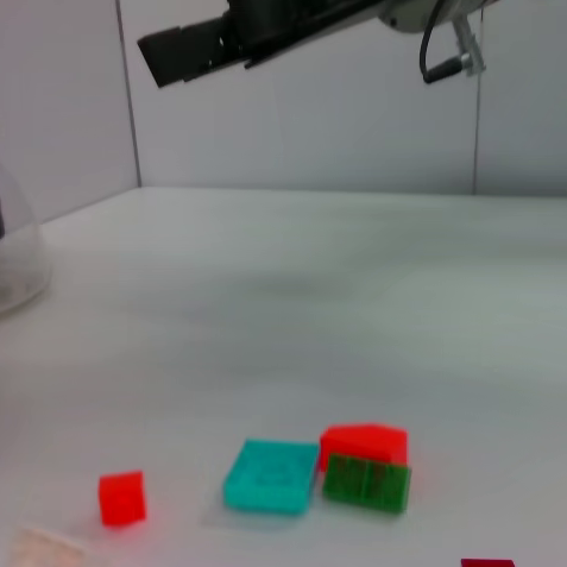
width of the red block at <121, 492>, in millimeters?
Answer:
Close to 15 mm.
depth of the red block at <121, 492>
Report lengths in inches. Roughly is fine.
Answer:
It's roughly 10 in from the lens.
